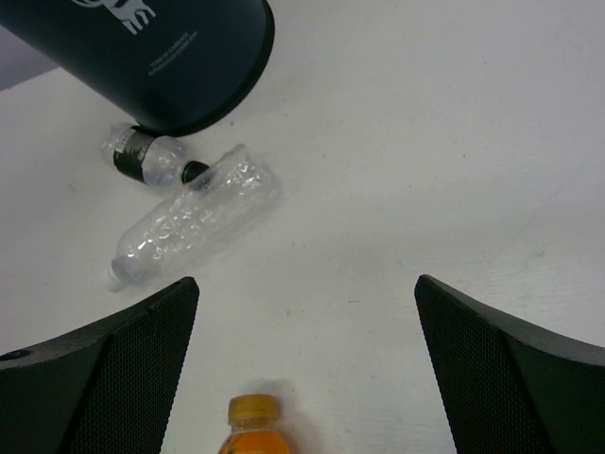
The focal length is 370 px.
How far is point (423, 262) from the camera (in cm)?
31.0
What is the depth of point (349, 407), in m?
0.301
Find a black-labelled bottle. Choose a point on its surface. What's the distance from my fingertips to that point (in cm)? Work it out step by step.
Where the fingertips would meet: pixel (306, 277), depth ≈ 14.9 cm
Black-labelled bottle: pixel (161, 163), depth ≈ 39.7 cm
Ahead = object depth − fingertip depth = 39.7 − 14.9 = 24.8 cm
Right of the fingertips ≈ -15.8 cm
Down from the fingertips ≈ -9.3 cm
Straight-line distance = √(ahead² + right² + down²) = √(24.8² + (-15.8)² + (-9.3)²) = 30.8 cm
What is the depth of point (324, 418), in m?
0.306
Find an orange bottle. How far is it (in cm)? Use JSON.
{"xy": [252, 413], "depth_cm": 29.3}
